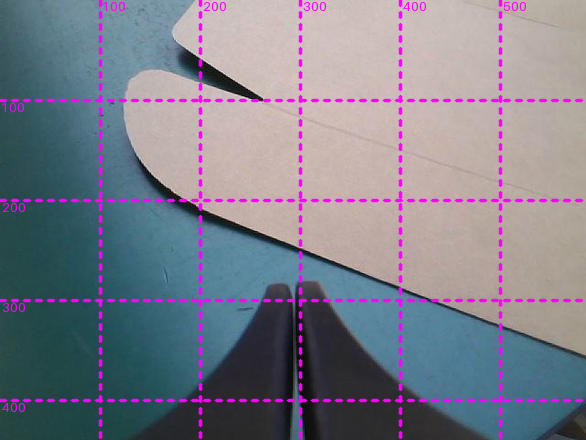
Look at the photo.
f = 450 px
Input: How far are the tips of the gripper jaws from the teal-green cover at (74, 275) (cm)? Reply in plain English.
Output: The teal-green cover at (74, 275) lies roughly 19.1 cm from the fingertips.
